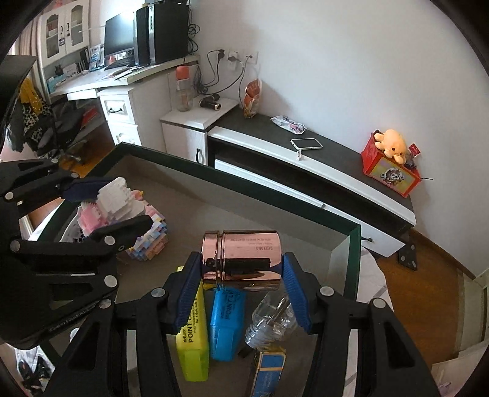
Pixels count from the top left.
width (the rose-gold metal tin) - 5 centimetres
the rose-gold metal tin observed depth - 11 centimetres
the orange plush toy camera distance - 62 centimetres
